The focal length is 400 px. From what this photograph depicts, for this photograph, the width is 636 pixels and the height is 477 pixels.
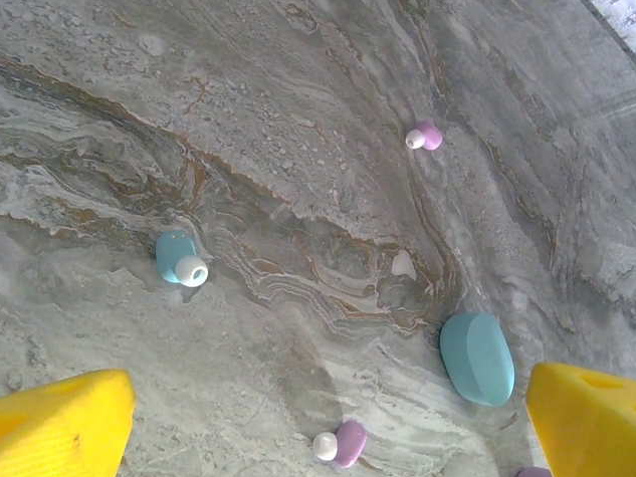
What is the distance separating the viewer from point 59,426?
70 millimetres

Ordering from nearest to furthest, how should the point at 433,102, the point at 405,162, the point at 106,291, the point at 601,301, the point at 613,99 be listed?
the point at 106,291 → the point at 405,162 → the point at 433,102 → the point at 601,301 → the point at 613,99

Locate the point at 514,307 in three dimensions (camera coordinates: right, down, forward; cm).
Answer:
(15.6, 5.5, 30.9)

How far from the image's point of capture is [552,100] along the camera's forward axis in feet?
1.34

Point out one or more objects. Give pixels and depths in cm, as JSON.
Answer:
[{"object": "blue bud", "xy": [180, 258], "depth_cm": 15.5}]

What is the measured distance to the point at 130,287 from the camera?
15.8cm

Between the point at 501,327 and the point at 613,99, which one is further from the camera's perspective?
the point at 613,99

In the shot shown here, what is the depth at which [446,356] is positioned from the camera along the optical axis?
0.25 m

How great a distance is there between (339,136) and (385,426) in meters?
0.17

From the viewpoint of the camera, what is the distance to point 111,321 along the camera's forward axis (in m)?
0.15

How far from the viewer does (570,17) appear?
0.48m

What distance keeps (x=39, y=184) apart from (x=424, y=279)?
0.21m

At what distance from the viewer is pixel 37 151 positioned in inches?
5.81

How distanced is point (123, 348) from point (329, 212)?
0.12m

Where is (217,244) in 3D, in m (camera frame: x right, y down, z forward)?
(-0.046, 0.003, 0.181)

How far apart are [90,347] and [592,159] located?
519 mm

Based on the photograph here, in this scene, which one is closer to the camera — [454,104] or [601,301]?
[454,104]

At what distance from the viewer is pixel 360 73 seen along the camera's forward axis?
0.25 meters
